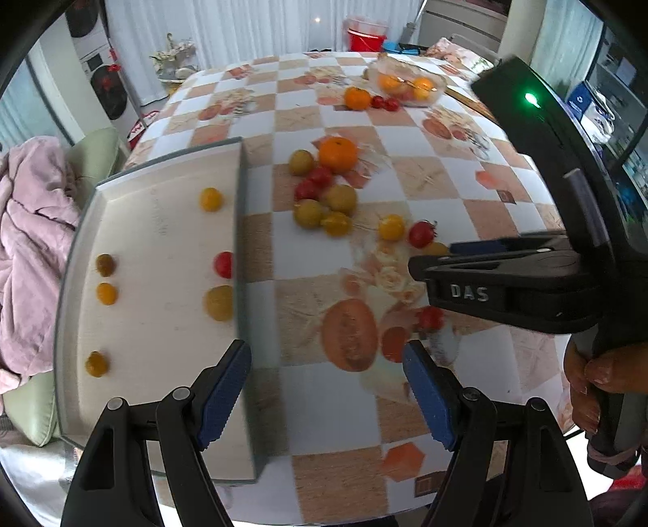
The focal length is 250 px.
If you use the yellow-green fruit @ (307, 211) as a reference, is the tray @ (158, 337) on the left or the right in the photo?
left
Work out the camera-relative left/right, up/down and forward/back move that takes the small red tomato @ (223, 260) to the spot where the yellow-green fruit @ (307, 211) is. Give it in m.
right by 0.062, up by 0.040, forward by 0.015
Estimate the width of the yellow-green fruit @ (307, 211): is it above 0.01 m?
Yes
